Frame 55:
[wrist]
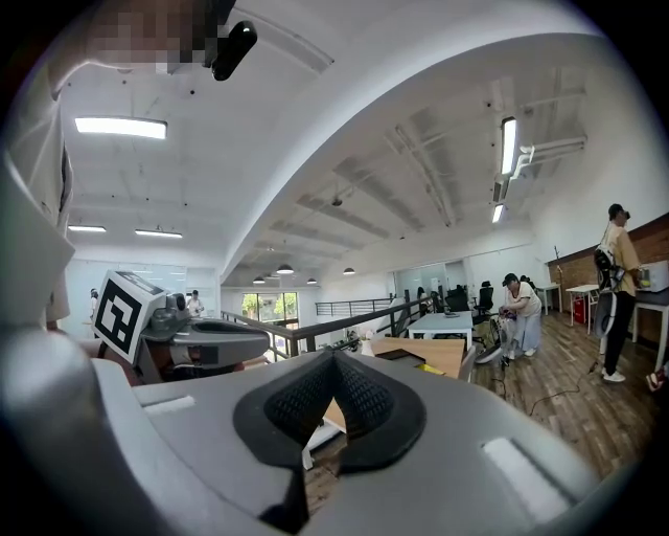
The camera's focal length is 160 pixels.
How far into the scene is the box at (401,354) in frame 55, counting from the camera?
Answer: It's roughly 91cm from the lens.
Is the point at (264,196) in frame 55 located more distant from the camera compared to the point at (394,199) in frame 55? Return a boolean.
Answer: false
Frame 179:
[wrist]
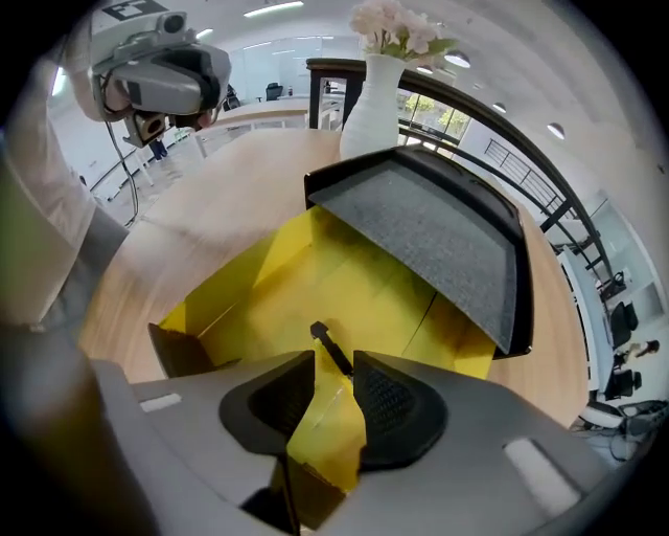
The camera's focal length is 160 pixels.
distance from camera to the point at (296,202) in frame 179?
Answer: I'd estimate 24cm.
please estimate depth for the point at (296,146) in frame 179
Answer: Estimated at 36cm.
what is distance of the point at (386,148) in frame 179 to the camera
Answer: The depth is 21cm.
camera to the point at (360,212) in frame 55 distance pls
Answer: Looks like 465cm.
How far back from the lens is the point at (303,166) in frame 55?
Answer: Roughly 102cm from the viewpoint.
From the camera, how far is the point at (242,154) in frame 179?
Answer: Roughly 34cm.
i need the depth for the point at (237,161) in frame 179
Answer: It's 32cm away.
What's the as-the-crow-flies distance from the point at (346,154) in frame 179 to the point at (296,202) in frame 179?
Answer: Looks like 13cm.
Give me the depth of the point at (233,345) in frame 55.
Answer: Roughly 14cm from the viewpoint.
